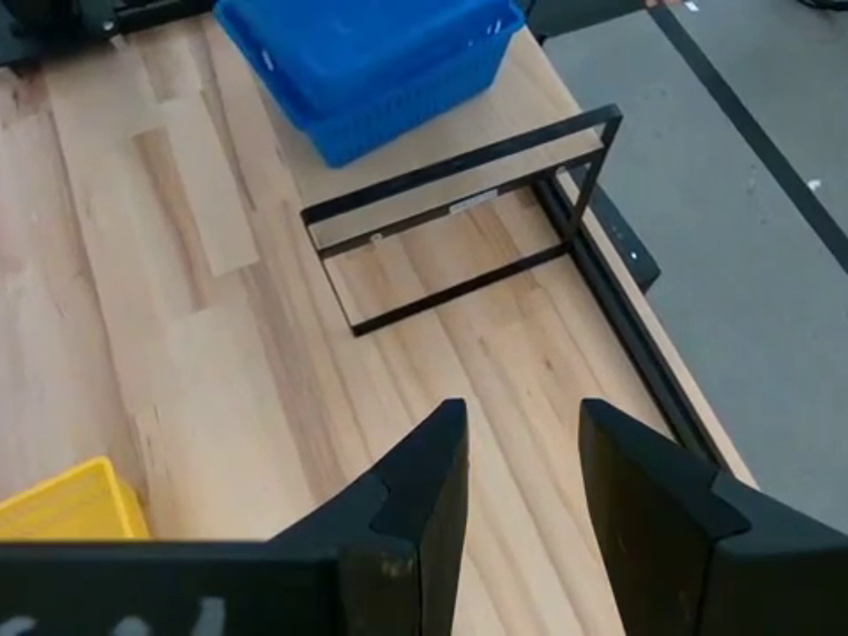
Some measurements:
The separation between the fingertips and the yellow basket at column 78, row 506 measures 17 in.
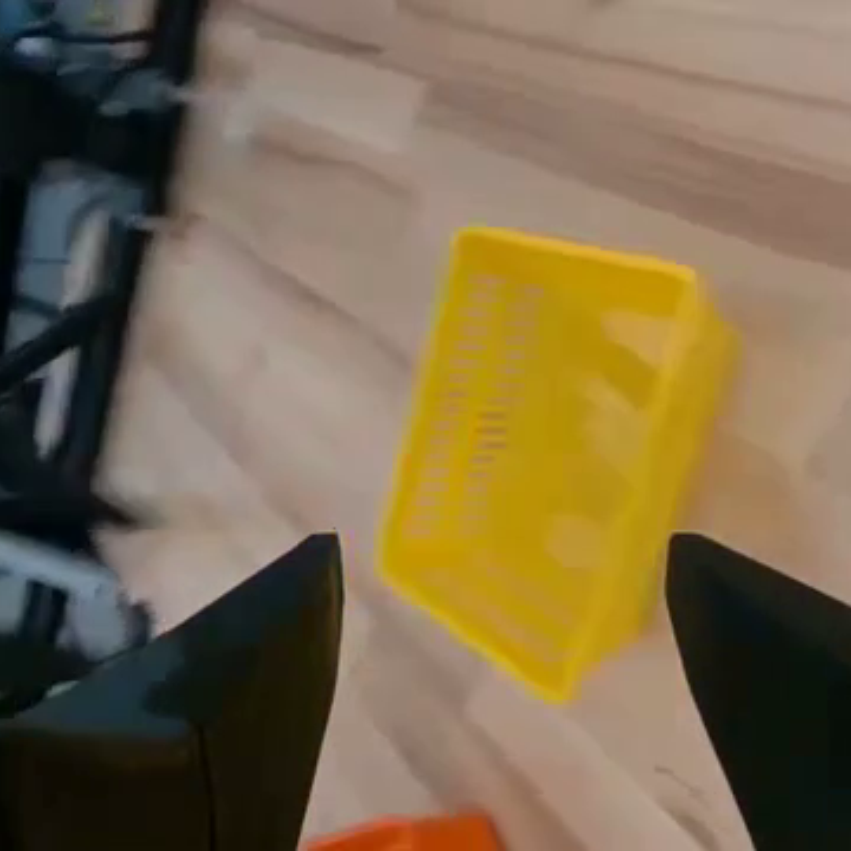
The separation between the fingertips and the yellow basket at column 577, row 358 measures 9 in.
